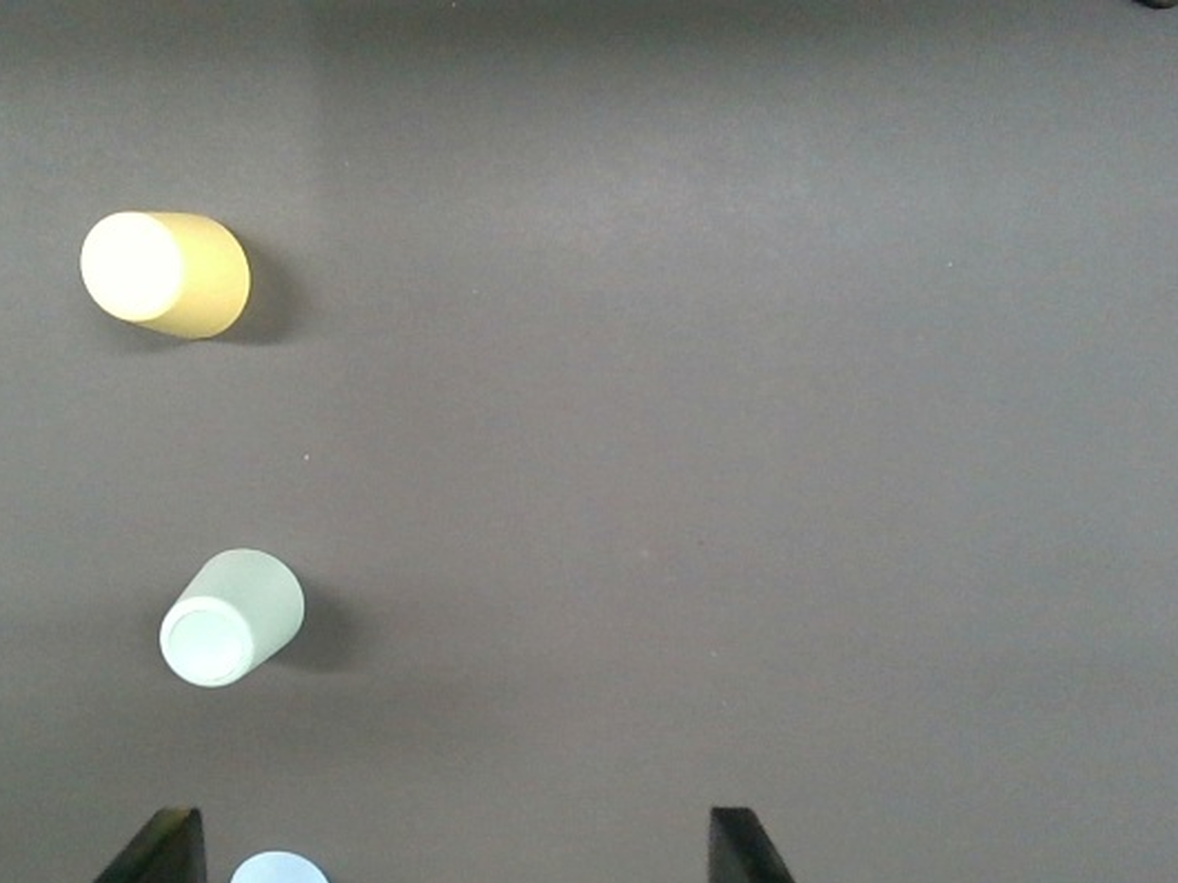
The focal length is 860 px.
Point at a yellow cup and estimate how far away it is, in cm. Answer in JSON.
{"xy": [167, 271], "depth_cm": 45.4}
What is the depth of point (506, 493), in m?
0.567
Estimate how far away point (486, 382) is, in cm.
55.1
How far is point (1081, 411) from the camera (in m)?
0.550
